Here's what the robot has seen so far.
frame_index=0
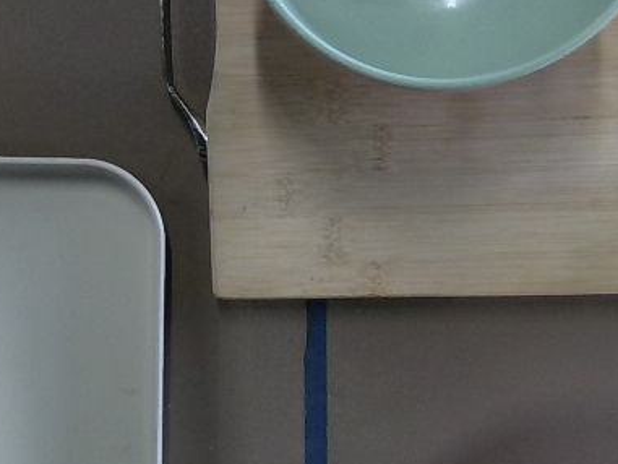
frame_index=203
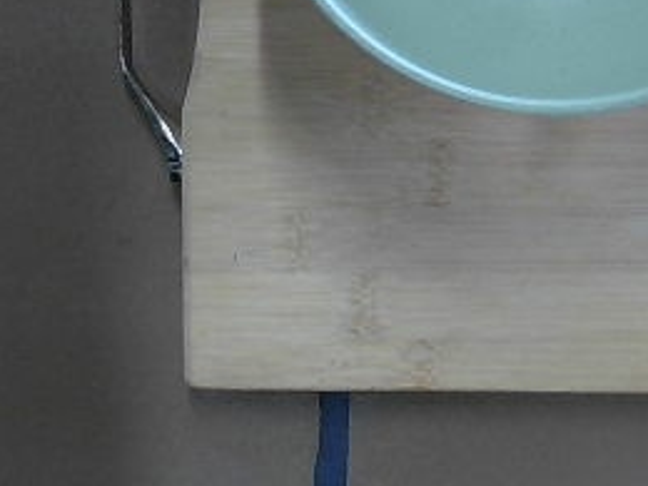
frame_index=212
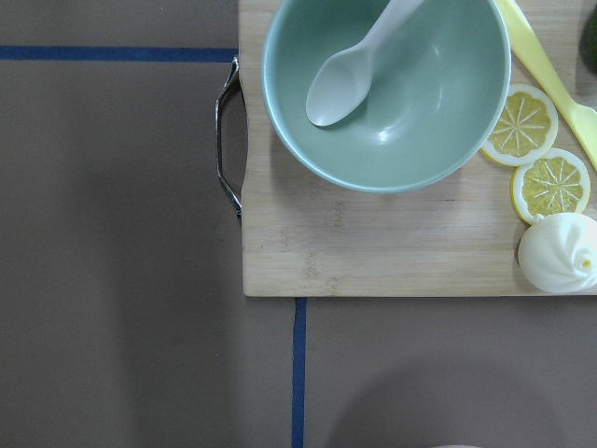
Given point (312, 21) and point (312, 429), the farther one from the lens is point (312, 429).
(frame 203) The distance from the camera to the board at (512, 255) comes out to 331 mm.
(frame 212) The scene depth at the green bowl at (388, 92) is 293 mm.
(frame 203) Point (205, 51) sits 321 mm from the camera.
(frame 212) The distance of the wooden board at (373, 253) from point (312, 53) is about 148 mm.
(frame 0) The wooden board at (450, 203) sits 315 mm from the camera.
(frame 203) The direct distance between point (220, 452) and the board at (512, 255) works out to 105 mm.
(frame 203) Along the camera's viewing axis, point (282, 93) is 323 mm out.
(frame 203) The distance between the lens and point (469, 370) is 335 mm.
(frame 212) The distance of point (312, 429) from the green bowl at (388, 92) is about 268 mm.
